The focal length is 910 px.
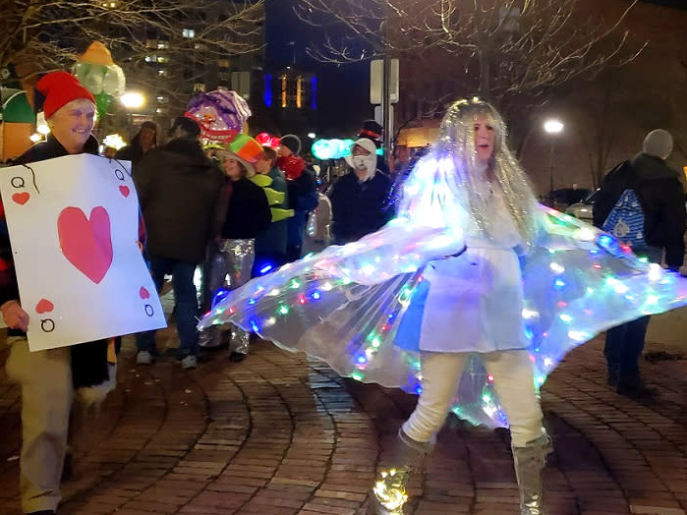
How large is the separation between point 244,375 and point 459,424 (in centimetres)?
196

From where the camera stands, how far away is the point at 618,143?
38019mm

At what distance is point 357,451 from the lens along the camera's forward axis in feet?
16.8

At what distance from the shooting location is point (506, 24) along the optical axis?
11356mm

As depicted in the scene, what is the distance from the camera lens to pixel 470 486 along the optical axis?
15.1 feet

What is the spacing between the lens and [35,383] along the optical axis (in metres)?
3.92

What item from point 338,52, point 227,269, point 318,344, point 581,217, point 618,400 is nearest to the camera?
point 318,344

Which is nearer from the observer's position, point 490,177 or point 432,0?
point 490,177

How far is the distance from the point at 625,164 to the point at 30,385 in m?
4.64

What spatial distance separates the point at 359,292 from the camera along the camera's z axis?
4.42 meters

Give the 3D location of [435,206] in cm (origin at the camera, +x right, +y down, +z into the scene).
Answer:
(40, -22, 390)

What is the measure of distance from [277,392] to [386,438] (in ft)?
4.33

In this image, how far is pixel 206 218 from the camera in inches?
275

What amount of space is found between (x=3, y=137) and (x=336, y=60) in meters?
5.78

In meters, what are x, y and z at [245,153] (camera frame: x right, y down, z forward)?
(-0.81, -0.86, 7.52)

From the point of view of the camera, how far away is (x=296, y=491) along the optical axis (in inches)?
176

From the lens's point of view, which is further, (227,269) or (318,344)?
(227,269)

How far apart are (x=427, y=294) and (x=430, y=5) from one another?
958cm

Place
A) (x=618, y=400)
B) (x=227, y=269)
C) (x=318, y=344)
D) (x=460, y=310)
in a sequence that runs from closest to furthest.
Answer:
1. (x=460, y=310)
2. (x=318, y=344)
3. (x=618, y=400)
4. (x=227, y=269)

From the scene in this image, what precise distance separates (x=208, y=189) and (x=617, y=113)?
3346cm

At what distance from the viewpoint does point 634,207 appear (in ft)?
21.6

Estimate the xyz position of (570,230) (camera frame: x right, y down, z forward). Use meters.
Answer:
(1.01, -0.12, 4.02)

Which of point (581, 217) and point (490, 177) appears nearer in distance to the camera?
point (490, 177)
